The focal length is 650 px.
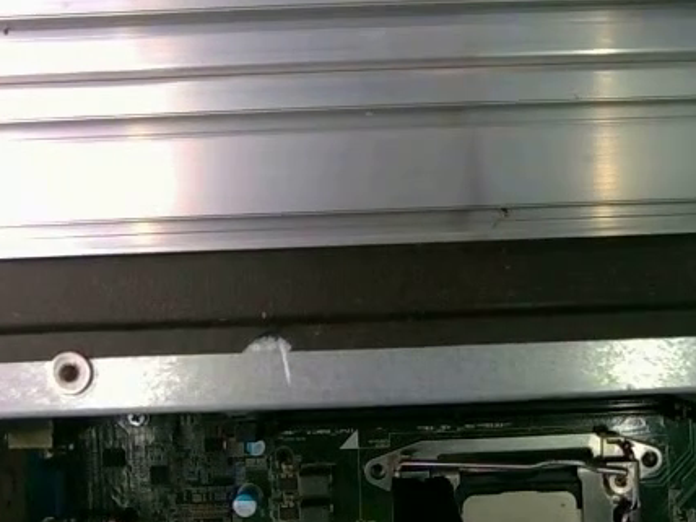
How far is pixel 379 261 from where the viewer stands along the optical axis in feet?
0.238

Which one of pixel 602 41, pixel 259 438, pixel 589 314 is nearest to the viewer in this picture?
pixel 589 314

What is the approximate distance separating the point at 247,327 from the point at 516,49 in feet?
0.672

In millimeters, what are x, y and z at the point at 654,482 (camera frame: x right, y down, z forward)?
(106, 77, 217)

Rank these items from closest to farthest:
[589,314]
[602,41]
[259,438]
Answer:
[589,314] < [259,438] < [602,41]

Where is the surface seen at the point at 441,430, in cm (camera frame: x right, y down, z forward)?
(3.2, 5.8, 22.0)

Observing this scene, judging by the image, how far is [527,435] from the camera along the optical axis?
0.716 feet

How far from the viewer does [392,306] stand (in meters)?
0.073

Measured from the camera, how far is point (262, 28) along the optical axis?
9.73 inches

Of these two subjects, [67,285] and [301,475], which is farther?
[301,475]

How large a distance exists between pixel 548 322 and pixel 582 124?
192 mm

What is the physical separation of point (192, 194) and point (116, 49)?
6.3 centimetres

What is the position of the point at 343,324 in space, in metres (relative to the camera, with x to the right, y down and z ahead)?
(0.000, 0.007, 0.074)

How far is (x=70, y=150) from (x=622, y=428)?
22.8 centimetres

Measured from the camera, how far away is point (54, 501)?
8.64 inches

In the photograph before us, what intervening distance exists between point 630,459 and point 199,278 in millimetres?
192

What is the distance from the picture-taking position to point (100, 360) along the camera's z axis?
75mm

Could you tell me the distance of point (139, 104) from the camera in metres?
0.251

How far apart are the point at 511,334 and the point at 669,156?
0.669ft

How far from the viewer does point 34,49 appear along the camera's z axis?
252 mm

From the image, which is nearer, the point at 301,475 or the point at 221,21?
the point at 301,475

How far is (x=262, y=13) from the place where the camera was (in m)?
0.247
